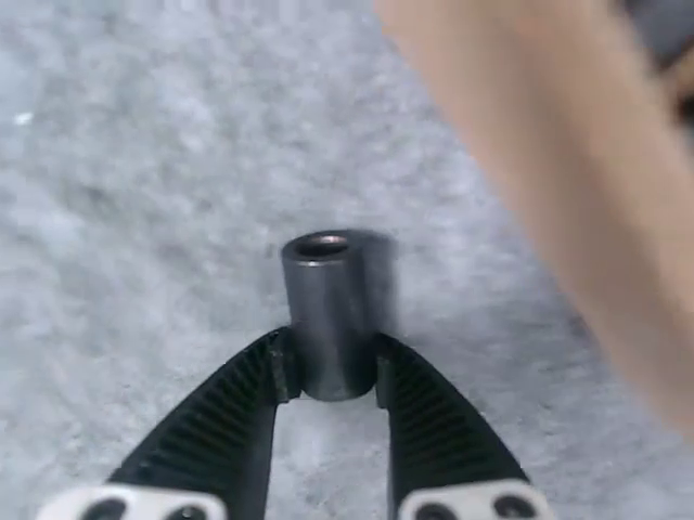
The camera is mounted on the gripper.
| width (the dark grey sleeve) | 0.018 m |
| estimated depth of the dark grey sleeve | 0.103 m |
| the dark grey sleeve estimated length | 0.039 m |
